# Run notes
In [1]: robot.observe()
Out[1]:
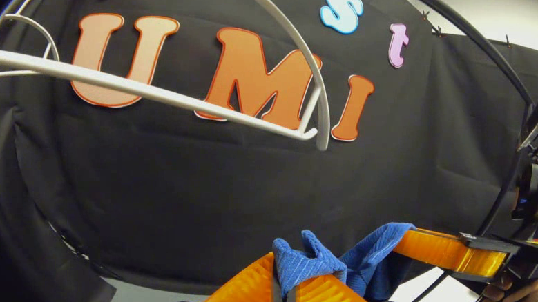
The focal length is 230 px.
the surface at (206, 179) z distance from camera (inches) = 27.1
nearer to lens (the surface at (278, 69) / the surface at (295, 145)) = surface at (278, 69)
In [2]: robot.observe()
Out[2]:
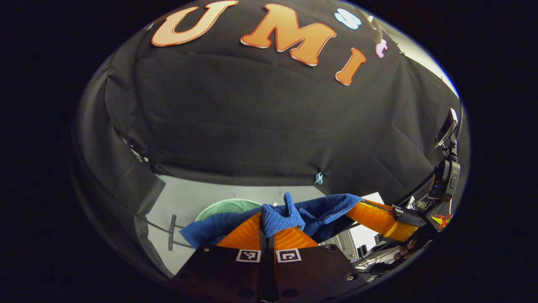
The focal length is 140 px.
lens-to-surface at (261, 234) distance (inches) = 3.8
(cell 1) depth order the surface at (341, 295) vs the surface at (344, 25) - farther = surface at (344, 25)
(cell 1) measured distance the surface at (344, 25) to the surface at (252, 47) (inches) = 14.2
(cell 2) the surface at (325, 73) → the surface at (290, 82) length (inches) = 7.6
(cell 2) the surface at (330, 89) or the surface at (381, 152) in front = surface at (330, 89)
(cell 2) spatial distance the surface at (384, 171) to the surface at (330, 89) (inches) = 36.4
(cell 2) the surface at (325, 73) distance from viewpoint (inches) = 19.5
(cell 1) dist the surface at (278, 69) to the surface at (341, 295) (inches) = 25.4
